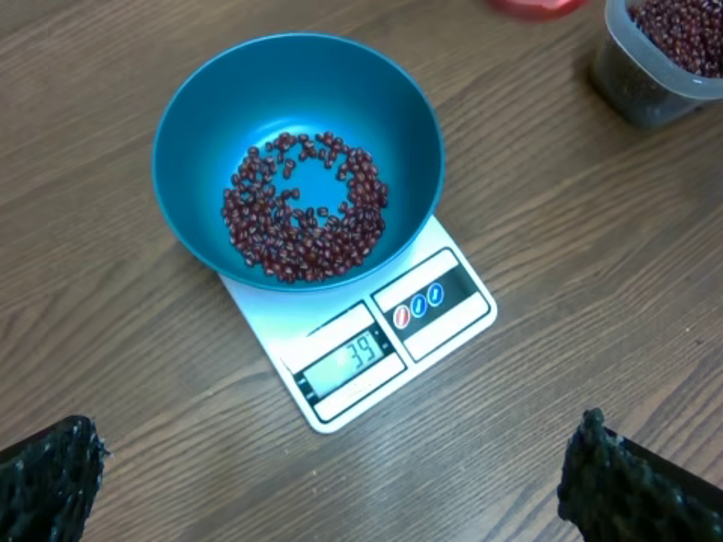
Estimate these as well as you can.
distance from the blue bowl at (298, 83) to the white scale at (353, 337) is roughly 17.6 cm
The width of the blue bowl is 16.6 cm.
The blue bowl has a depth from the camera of 33.1 cm.
